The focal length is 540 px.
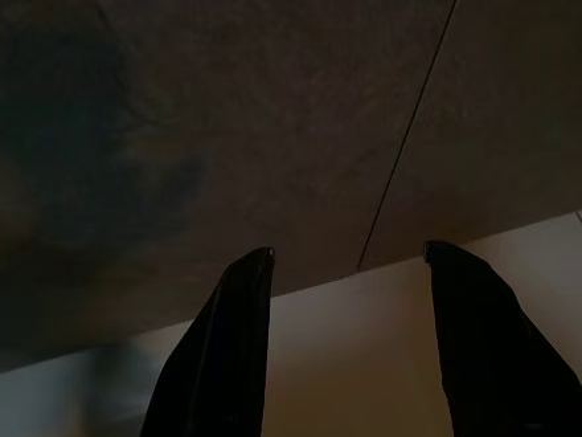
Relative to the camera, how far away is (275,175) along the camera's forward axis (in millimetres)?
388

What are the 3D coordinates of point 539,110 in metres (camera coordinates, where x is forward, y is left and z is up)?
(0.412, -0.197, 0.086)

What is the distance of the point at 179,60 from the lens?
0.246 metres

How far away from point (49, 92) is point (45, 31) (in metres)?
0.038

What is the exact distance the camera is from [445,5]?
0.262 meters

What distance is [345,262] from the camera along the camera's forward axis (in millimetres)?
665

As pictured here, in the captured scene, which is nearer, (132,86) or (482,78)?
(132,86)

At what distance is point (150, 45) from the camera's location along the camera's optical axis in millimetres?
232

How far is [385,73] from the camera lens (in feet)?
0.996

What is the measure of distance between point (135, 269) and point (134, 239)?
2.65 inches

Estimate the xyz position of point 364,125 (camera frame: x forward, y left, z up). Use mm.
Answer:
(354, -49, 63)

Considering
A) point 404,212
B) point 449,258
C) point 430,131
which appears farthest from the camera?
point 404,212

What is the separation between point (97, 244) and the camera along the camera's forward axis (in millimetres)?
405

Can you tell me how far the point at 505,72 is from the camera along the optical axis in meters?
0.341

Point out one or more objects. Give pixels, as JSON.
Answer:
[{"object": "floor tiles", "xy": [360, 370]}]

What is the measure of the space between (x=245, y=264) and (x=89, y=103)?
0.618ft

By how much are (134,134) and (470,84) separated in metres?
0.214

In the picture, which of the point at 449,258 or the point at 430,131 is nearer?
the point at 449,258
